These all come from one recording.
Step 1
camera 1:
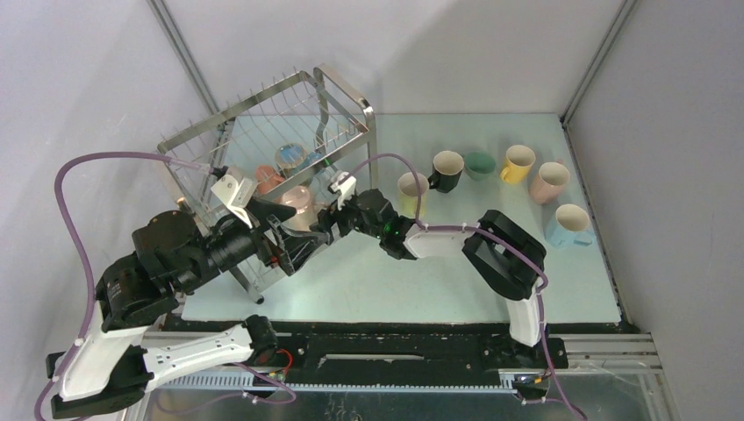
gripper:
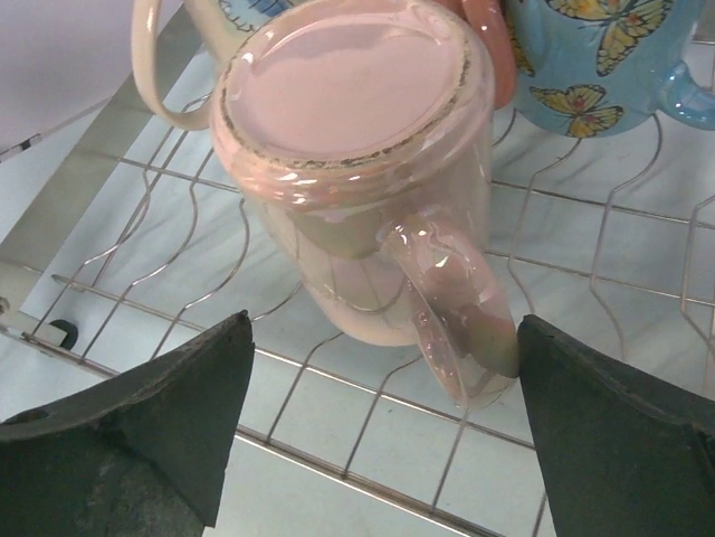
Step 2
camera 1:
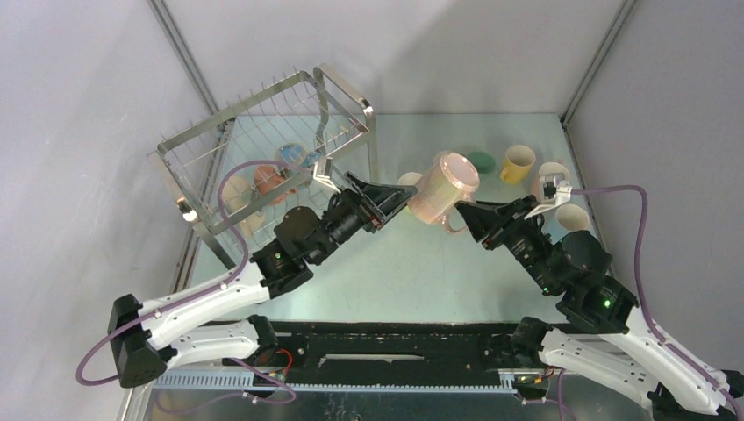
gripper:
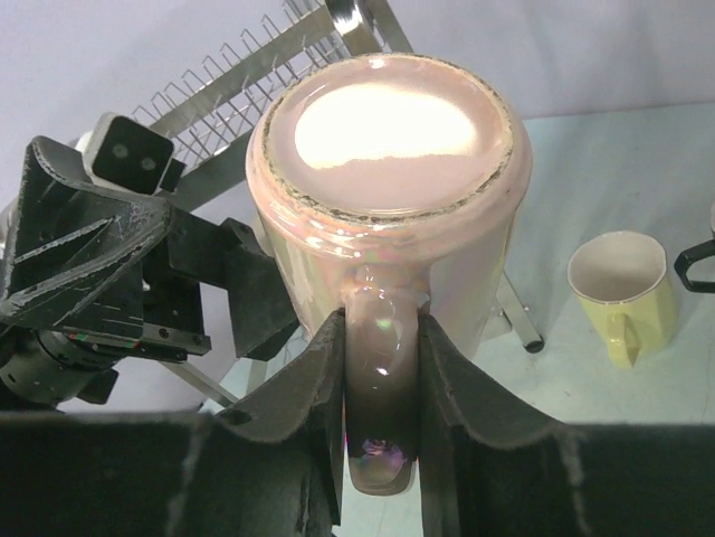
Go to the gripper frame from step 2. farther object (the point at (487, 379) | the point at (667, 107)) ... the point at (667, 107)
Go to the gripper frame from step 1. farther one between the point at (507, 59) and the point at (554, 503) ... the point at (507, 59)
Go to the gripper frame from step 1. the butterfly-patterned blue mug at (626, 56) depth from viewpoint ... 195 millimeters
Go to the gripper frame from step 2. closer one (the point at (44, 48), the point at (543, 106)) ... the point at (44, 48)
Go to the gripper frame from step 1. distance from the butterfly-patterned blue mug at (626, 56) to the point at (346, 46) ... 129 millimeters
